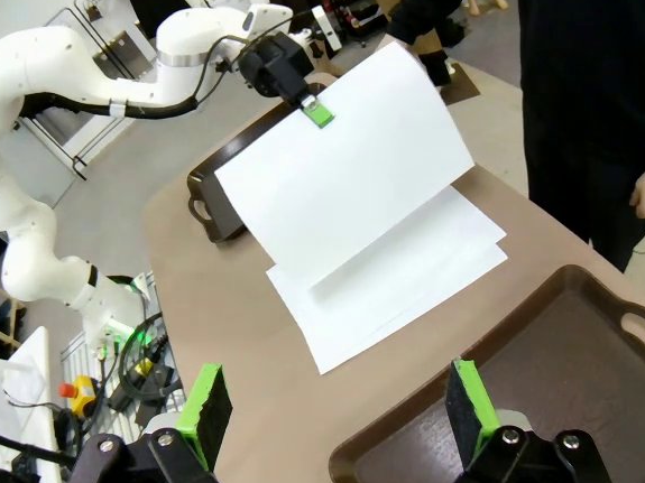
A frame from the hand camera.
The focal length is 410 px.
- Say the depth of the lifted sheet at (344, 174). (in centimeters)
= 50
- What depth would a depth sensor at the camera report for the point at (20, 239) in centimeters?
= 68
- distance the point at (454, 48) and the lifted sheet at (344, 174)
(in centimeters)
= 236
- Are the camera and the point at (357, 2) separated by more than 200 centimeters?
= yep
